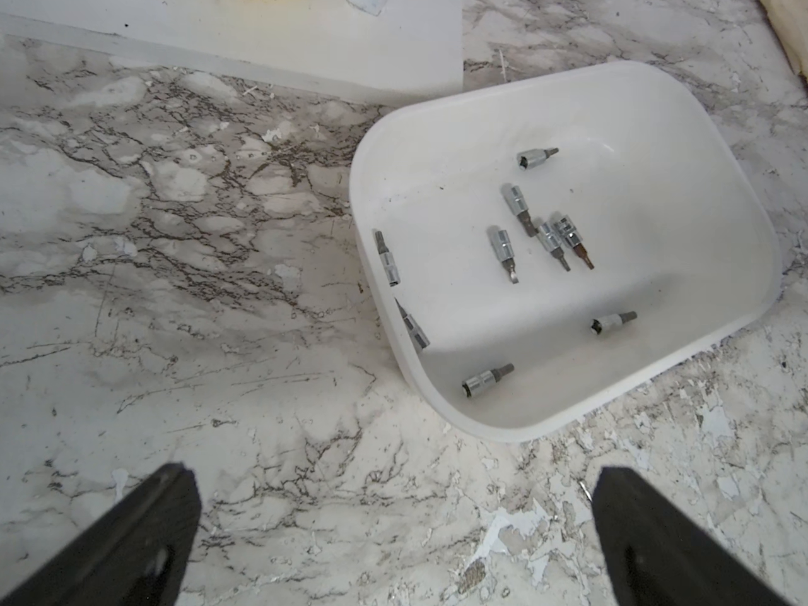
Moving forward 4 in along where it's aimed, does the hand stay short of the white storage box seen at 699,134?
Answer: Yes
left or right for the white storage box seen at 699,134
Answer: Right
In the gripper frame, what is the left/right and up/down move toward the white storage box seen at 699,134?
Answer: 8.0 in right; 0.9 in up
